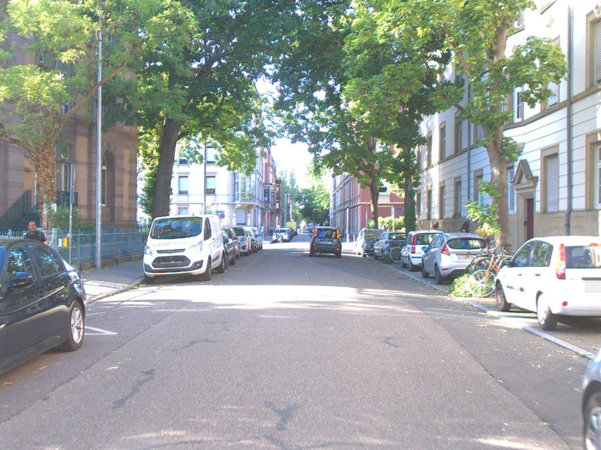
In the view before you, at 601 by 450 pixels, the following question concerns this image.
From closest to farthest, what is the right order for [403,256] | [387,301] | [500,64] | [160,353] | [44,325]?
[44,325] < [160,353] < [387,301] < [500,64] < [403,256]

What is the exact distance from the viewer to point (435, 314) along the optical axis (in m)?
12.3

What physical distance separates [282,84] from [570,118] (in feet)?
42.5

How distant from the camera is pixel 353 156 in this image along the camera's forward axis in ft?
147

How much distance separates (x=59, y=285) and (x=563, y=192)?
16.6 m

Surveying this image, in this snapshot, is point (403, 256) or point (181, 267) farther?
point (403, 256)

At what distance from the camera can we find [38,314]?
7.00 m

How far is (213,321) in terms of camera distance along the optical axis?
10.7 meters

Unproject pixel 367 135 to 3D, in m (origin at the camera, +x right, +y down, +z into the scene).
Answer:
(4.18, -5.39, 42.33)

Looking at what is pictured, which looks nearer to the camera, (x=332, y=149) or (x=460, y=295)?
(x=460, y=295)

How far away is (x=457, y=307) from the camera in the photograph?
13946 mm

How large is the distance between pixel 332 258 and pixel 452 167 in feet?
27.6

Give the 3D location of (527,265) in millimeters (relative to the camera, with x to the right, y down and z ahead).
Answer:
(4060, 696, 12186)

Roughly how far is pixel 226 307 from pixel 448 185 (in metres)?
25.7

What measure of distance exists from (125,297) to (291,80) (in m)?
16.1

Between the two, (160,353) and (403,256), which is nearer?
(160,353)

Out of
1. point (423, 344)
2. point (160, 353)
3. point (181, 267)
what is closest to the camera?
point (160, 353)

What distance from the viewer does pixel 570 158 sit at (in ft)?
64.6

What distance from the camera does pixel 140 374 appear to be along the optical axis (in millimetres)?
6930

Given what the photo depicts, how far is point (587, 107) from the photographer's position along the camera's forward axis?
61.4 ft

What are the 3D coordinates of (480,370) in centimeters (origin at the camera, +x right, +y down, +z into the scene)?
(199, 153, 750)

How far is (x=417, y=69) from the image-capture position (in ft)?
57.5

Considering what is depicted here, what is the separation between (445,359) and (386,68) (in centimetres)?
1079
